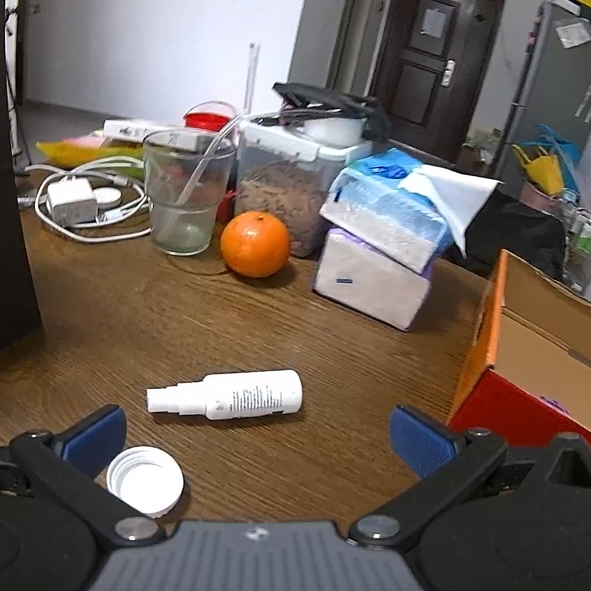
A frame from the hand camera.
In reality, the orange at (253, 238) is 6.2 cm wide.
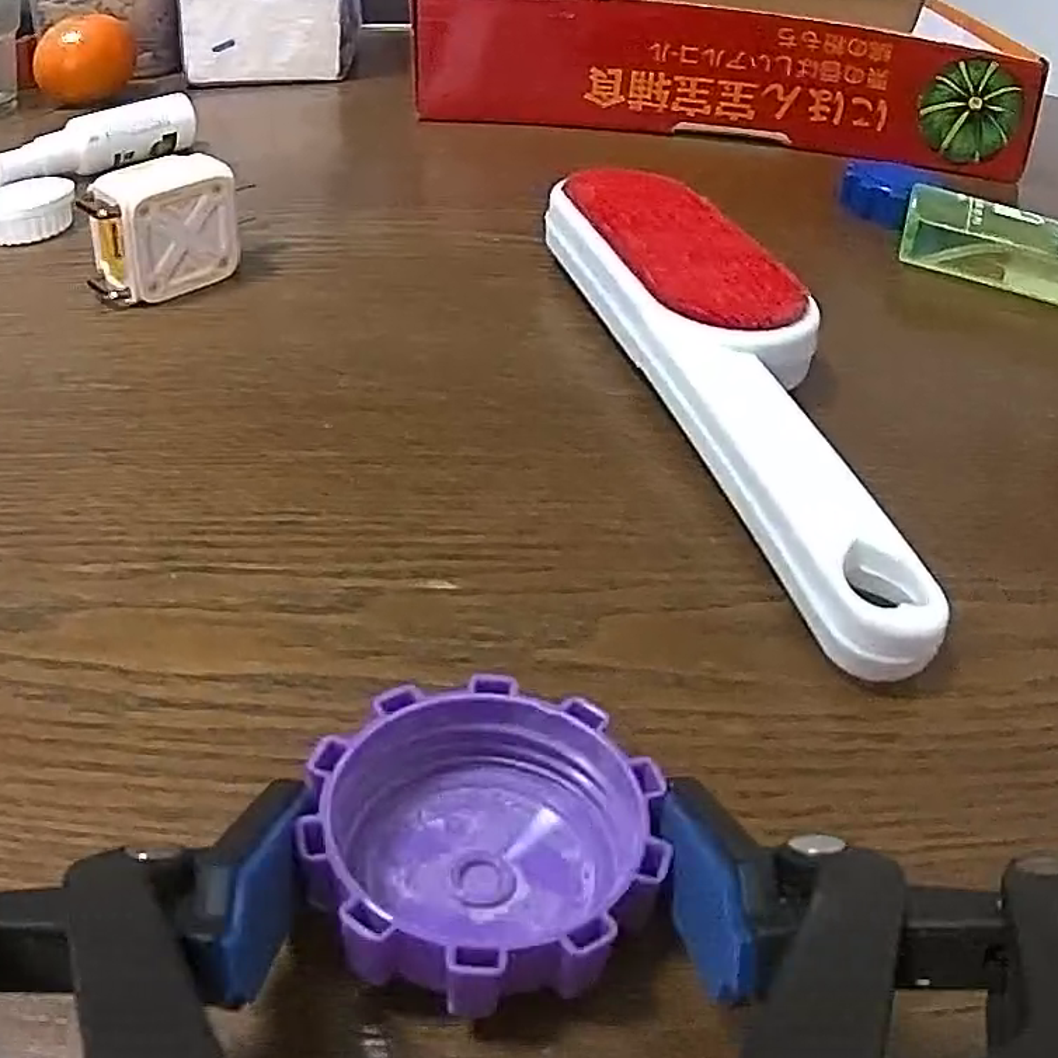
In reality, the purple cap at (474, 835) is 4.8 cm wide.
